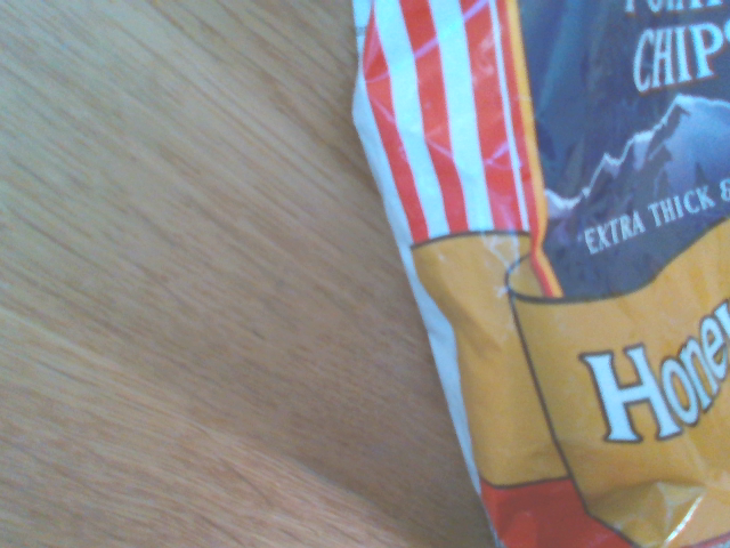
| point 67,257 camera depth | 4.3 inches |
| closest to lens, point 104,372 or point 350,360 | Point 104,372 |
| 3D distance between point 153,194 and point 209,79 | 0.9 inches |
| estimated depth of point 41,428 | 4.4 inches |
